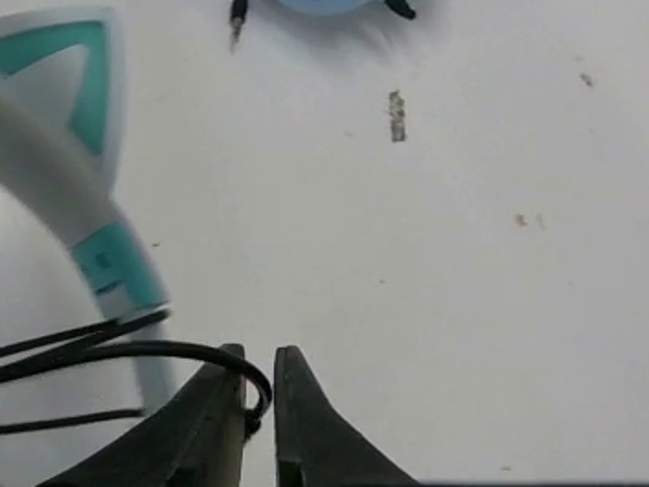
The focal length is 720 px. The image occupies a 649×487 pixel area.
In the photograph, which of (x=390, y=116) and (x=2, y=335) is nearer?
(x=2, y=335)

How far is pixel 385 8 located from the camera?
1.404 ft

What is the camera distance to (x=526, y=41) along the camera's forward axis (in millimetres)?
481

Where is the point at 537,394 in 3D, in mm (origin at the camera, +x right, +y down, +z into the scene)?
(123, 87, 420)

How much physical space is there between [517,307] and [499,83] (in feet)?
0.463

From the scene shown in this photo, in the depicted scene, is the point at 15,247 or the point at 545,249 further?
the point at 545,249

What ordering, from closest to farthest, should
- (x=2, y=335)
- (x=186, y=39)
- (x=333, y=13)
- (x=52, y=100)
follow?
1. (x=52, y=100)
2. (x=2, y=335)
3. (x=186, y=39)
4. (x=333, y=13)

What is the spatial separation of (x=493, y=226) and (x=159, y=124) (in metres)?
0.205

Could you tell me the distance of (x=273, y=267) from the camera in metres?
0.355

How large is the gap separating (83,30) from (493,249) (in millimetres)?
299

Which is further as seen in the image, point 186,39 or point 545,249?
point 545,249

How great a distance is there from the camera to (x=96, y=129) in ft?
0.573

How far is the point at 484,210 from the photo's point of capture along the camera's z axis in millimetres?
431

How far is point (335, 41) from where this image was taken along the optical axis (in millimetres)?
405

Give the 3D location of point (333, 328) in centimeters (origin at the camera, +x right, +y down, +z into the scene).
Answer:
(0.4, 4.3, 36.4)

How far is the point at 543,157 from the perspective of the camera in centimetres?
46.4

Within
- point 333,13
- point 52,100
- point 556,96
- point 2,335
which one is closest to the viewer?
point 52,100

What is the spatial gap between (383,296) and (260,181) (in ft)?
0.293

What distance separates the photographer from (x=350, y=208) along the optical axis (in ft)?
1.264

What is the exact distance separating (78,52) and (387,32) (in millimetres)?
275

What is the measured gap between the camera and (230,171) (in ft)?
1.167

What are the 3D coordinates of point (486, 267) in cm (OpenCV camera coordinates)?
(9.3, 1.4, 42.2)

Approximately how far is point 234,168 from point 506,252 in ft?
0.572
